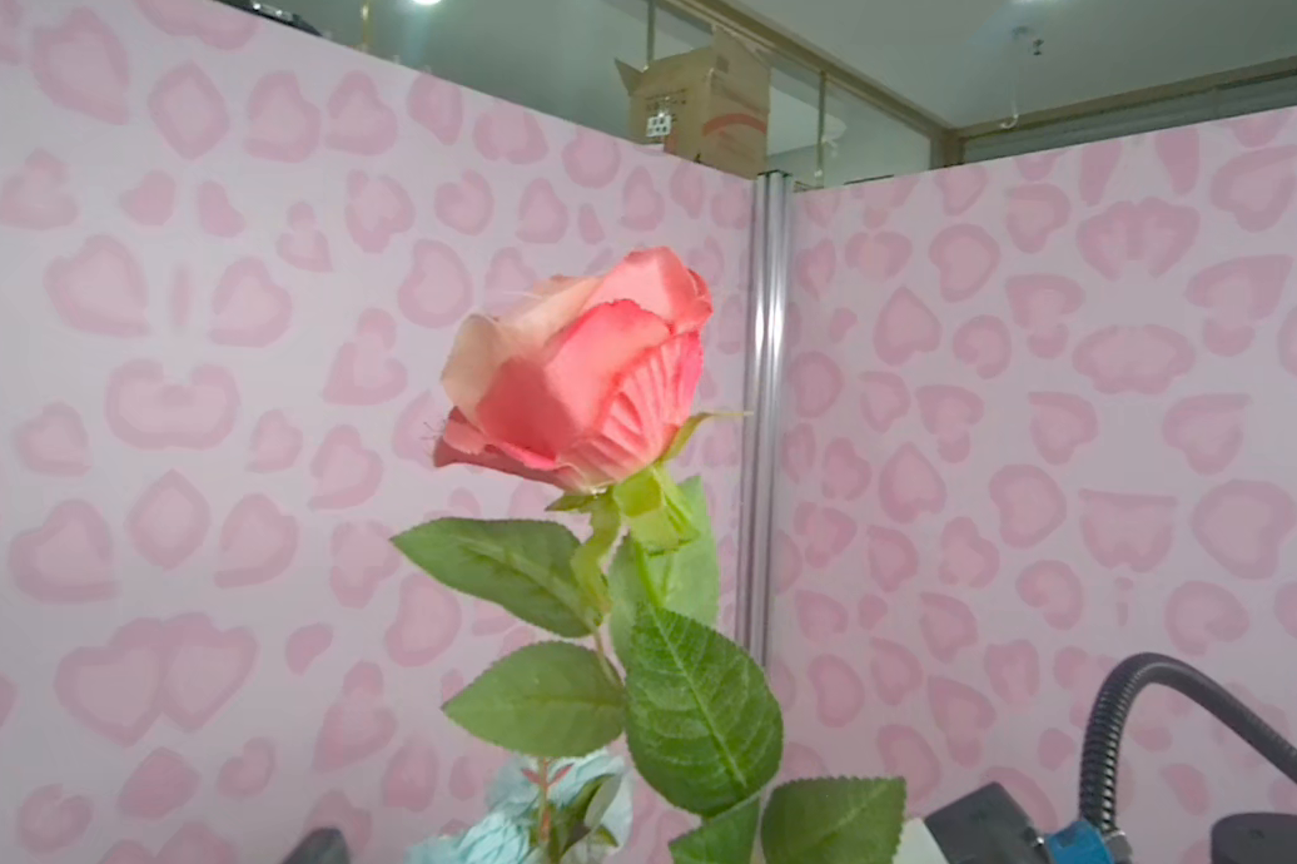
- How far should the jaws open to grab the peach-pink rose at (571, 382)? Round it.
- 6 cm
